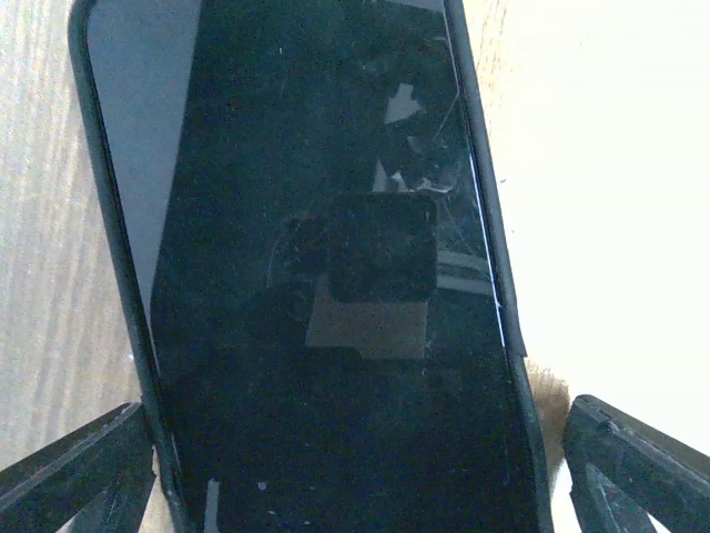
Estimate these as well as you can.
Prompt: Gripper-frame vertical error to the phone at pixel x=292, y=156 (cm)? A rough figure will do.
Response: up by 5

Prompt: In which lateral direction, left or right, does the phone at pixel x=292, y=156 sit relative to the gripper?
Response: left

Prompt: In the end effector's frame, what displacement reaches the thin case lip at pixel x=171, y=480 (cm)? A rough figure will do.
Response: left by 4 / down by 1 / back by 0

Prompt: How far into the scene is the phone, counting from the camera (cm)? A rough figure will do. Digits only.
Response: 9

